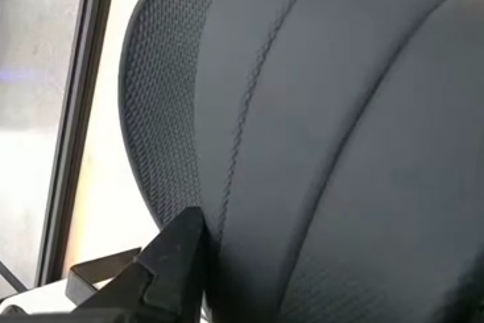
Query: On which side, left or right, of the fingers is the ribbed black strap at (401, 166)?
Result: Right.
